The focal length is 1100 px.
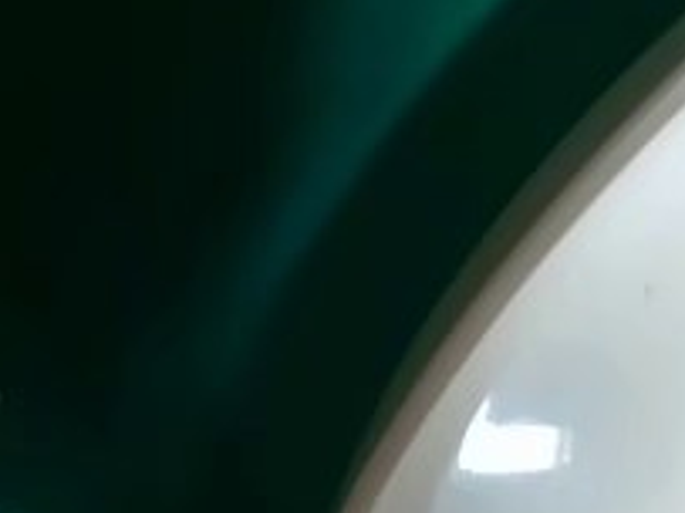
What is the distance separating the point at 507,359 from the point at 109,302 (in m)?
0.032

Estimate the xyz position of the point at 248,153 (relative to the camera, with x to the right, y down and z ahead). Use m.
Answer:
(-0.007, -0.007, 0.080)

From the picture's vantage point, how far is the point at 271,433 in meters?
0.090

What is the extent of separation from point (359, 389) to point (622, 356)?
0.021 m

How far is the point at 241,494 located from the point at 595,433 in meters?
0.030

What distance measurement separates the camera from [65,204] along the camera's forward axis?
0.081m

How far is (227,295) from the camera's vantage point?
8.4 centimetres

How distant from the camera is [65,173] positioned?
0.080 m

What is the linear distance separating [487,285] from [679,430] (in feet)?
0.074

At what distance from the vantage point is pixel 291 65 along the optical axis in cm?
7.8

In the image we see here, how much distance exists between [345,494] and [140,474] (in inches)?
0.69

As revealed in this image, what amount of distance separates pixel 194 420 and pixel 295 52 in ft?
0.102

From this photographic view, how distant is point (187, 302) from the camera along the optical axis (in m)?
0.084

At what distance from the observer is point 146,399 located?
3.45 inches

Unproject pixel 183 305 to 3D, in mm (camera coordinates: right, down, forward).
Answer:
(-12, 4, 84)

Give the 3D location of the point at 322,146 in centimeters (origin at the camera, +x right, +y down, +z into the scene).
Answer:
(-0.2, -0.8, 8.1)

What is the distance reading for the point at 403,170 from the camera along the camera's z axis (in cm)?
8.2

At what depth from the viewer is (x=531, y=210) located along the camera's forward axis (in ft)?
0.278
